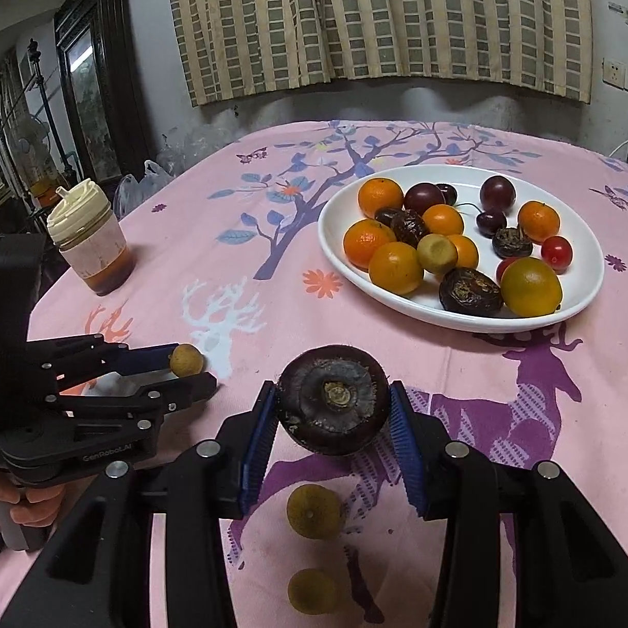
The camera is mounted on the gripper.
If I poke the left side of the jar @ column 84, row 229, as seen in the image, does it move closer to the orange @ column 379, row 192?

Yes.

Which way in the image should the dark wrinkled fruit @ column 333, row 391 be dragged so it ends up nearer the jar, right or left?

Left.

In top-left-origin pixel coordinates, is the y of the dark wrinkled fruit @ column 333, row 391 minus the y of the jar negative or positive?

Positive.

If paint floods the photo upward from the bottom, does the dark wrinkled fruit @ column 333, row 391 stay clear of it longer than the jar?

No.

